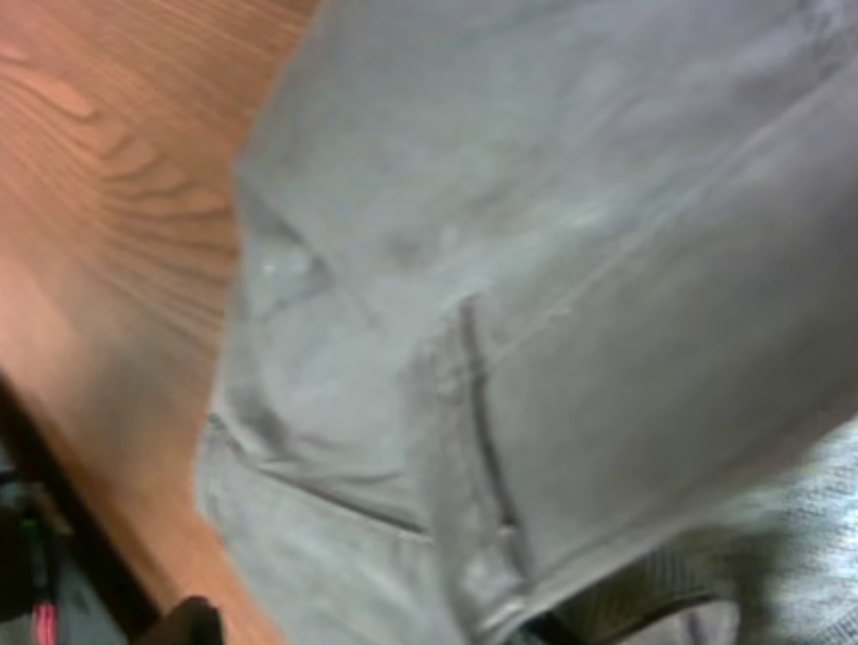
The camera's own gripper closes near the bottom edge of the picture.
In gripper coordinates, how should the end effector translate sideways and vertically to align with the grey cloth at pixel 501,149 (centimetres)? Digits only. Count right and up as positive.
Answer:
4.2, 4.5
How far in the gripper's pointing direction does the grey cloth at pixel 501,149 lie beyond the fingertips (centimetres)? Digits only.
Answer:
14.7
